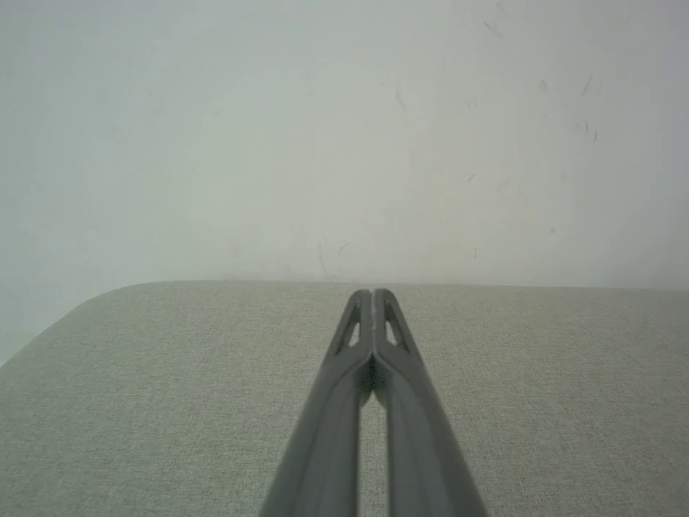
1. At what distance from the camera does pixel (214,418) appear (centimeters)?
27.3 cm
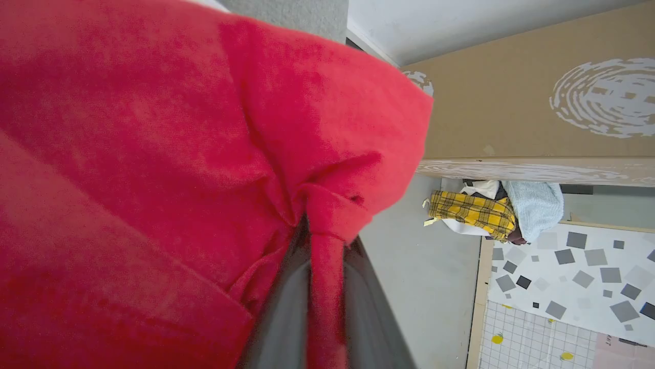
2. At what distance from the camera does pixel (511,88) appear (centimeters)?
47.2 cm
